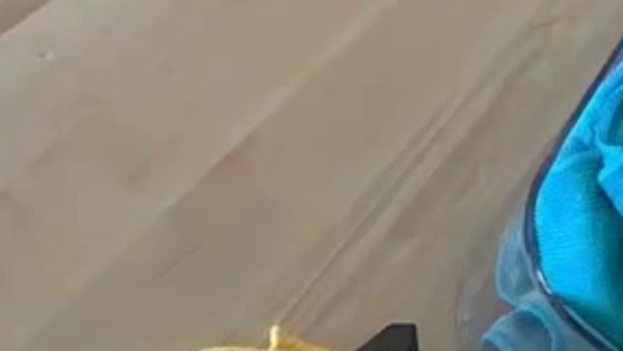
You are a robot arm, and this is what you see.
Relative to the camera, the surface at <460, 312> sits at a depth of 0.26 m.
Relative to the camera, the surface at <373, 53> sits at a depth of 0.30 m.
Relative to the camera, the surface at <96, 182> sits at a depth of 0.27 m.
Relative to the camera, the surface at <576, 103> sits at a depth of 0.30 m.
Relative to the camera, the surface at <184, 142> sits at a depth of 0.28 m.
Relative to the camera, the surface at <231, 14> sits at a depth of 0.30 m.
